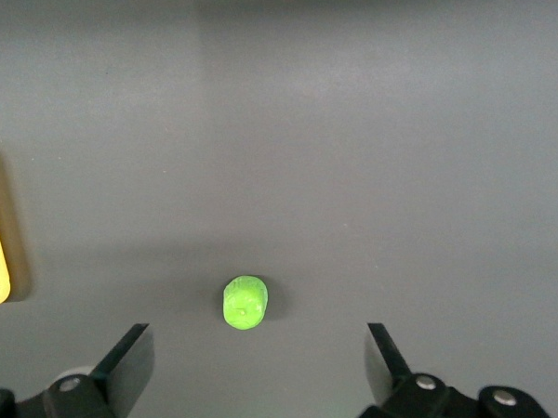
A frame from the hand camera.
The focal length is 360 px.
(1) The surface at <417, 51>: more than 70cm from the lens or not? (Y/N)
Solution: N
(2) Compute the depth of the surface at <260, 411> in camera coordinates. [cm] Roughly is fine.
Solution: about 65cm
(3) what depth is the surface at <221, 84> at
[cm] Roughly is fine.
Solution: about 53cm
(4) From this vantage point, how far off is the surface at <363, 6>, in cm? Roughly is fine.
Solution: about 50cm
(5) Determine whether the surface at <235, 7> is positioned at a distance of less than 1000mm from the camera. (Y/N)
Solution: Y
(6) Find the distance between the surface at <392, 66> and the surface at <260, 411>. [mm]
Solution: about 618mm
